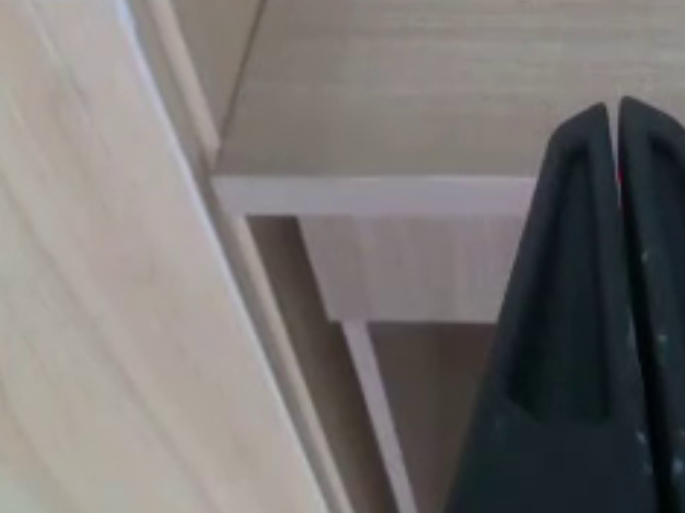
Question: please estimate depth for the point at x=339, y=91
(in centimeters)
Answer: Around 47.7 centimeters.

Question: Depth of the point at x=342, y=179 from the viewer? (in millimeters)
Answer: The camera is 447 millimeters from the point at x=342, y=179.

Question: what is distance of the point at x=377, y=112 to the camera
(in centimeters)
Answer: That's 46.6 centimeters.

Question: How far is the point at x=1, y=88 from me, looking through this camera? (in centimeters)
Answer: About 42.4 centimeters.

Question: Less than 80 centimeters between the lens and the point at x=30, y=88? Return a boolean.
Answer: true

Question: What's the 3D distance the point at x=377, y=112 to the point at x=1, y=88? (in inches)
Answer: roughly 6.4 inches

